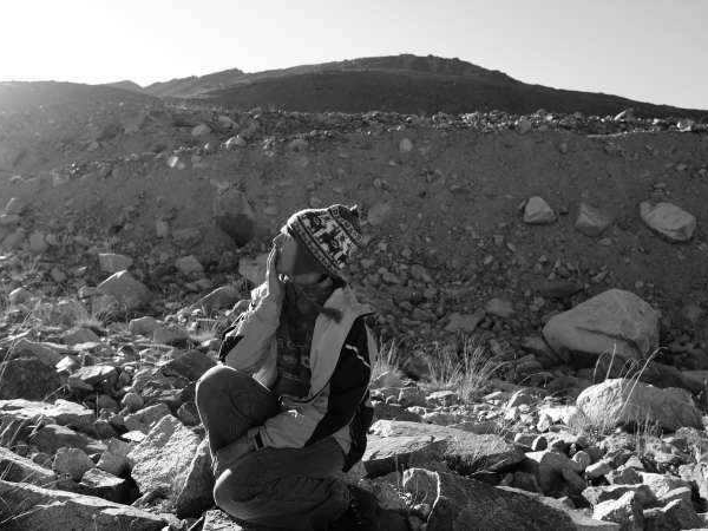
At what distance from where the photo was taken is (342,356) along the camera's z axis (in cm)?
250

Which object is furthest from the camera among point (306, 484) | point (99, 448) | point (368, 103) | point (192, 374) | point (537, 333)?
point (368, 103)

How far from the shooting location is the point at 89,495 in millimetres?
2956

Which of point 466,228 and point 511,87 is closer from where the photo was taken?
point 466,228

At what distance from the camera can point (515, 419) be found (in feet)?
14.1

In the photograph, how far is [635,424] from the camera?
13.3ft

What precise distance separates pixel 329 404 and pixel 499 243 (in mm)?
5818

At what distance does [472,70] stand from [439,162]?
46.9 m

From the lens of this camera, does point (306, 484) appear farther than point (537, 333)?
No

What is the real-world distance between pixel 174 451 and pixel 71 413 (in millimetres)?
862

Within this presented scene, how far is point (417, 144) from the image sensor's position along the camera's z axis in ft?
29.8

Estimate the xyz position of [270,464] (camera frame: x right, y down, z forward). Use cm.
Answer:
(-28, 66, 245)

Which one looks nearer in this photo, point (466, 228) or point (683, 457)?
point (683, 457)

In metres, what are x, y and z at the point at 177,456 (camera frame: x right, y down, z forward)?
(-0.73, 0.79, 3.06)

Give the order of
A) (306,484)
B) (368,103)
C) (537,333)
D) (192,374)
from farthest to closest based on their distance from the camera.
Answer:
1. (368,103)
2. (537,333)
3. (192,374)
4. (306,484)

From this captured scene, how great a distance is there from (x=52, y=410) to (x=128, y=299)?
3485mm

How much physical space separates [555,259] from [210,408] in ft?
19.6

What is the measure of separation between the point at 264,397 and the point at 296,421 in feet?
0.67

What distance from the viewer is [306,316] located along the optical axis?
8.77 ft

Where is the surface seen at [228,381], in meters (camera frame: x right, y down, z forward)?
(-0.44, 0.41, 2.58)

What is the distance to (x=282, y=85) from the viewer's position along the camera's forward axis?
1482 inches

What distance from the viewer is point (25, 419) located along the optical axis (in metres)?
3.47

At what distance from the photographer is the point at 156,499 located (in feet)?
9.72
